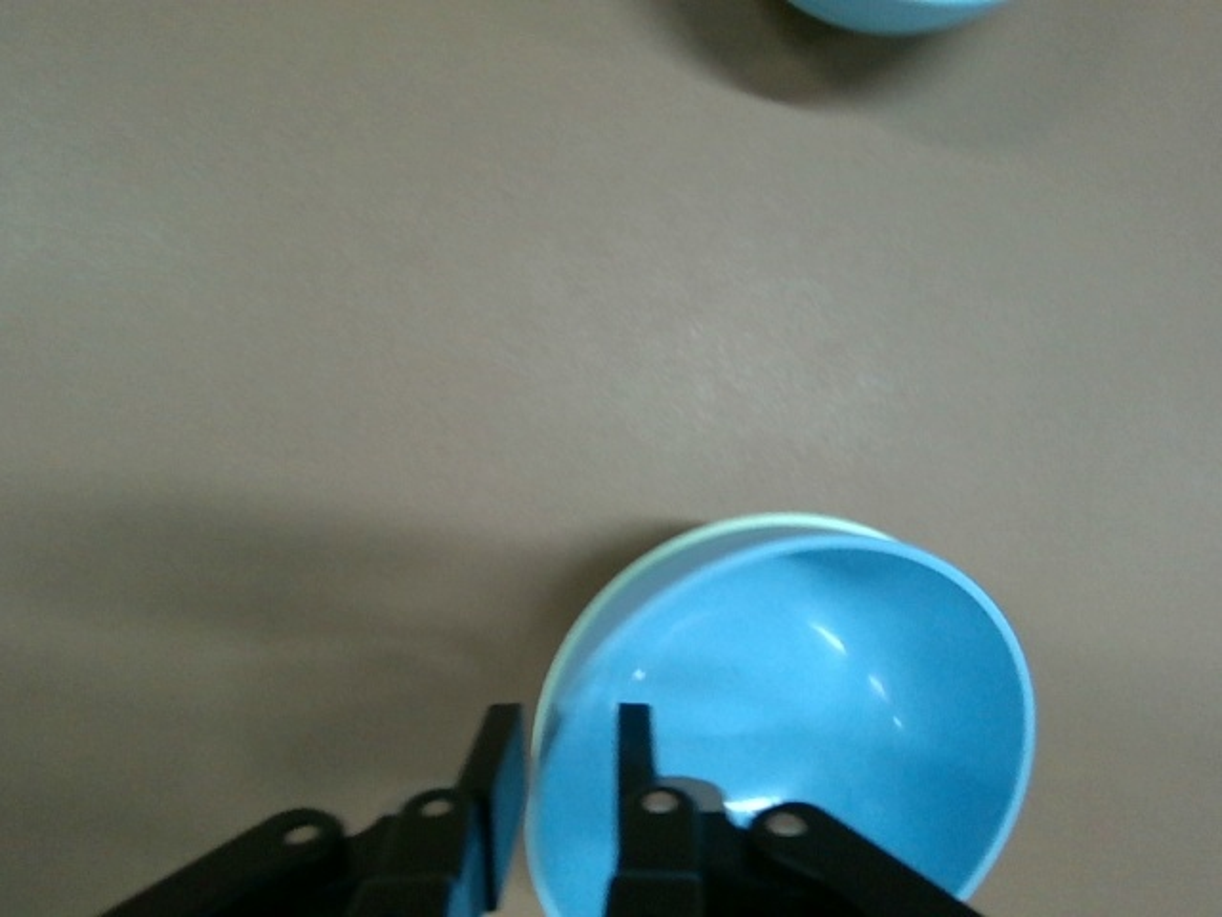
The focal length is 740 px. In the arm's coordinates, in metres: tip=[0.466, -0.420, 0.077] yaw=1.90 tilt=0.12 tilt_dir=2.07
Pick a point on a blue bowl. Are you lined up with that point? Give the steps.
Blue bowl: at (816, 663)
Going straight down, the gripper lands at: (568, 728)
Offset right in the picture ≈ 0.077 m
Offset up in the picture ≈ -0.002 m
Picture right, in the arm's axes = (cos(yaw), sin(yaw)) = (cos(1.90), sin(1.90)) = (-0.323, 0.946)
Picture up, in the arm's axes = (-sin(yaw), cos(yaw)) = (-0.946, -0.323)
Move = offset right · picture right + offset up · picture up = 0.077 · (-0.323, 0.946) + (-0.002) · (-0.946, -0.323) = (-0.023, 0.073) m
Target = tip + move = (0.466, -0.420) + (-0.023, 0.073) = (0.443, -0.347) m
Length of the move = √((-0.023)² + 0.073²) = 0.077 m
Lined up (within 0.02 m)? 0.077 ≥ 0.02, so no
